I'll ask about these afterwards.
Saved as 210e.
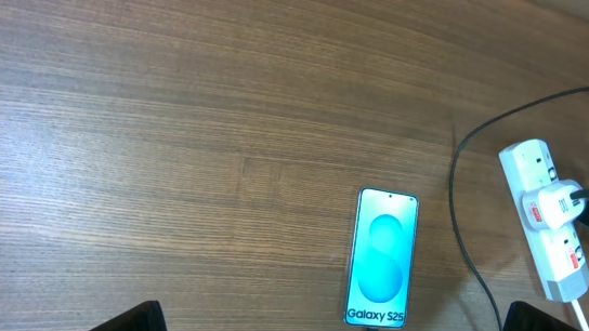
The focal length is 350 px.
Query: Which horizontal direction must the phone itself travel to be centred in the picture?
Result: left
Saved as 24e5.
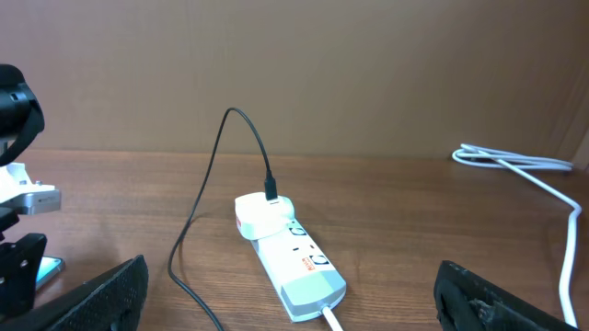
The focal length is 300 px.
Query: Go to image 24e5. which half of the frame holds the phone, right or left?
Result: left
